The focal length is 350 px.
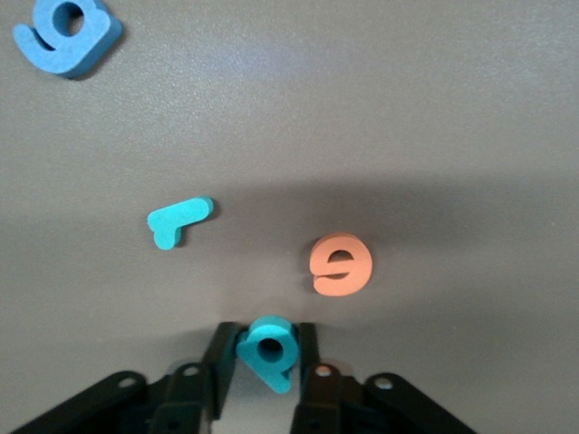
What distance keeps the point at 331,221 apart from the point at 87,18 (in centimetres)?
11.7

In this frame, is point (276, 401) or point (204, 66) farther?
point (276, 401)

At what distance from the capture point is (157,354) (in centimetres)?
15.8

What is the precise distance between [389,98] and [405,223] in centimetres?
5.1

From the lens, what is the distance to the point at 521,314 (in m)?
0.154

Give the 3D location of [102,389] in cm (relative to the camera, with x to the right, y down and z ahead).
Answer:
(-5.8, 5.2, 10.6)

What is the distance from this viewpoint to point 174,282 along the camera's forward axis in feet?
0.497

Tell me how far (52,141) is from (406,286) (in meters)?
0.159

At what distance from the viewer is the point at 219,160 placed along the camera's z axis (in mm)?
141

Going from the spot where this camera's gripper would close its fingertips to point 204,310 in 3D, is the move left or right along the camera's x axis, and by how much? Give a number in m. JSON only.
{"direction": "left", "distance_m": 0.027}

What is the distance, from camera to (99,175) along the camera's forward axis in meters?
0.143

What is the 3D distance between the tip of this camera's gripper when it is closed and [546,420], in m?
0.136

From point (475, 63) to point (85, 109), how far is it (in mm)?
154

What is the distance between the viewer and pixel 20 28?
0.124m

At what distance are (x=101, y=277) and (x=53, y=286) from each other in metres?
0.022

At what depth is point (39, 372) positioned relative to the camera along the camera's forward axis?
16.0 cm

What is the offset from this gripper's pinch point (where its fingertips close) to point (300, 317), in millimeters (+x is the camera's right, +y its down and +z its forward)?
(15, -16, -9)

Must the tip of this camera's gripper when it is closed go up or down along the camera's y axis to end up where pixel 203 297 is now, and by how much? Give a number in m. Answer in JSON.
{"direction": "up", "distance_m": 0.025}

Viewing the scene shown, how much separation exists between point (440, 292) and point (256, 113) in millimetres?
109

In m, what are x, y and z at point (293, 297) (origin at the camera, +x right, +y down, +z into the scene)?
(0.001, 0.034, 0.153)

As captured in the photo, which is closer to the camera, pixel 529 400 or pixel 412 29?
pixel 412 29

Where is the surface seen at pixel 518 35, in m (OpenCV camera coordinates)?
(0.086, -0.070, 0.132)

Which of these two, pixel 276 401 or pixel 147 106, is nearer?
pixel 147 106

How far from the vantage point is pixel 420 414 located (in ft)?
0.313

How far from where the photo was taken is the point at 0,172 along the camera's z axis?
0.466 ft
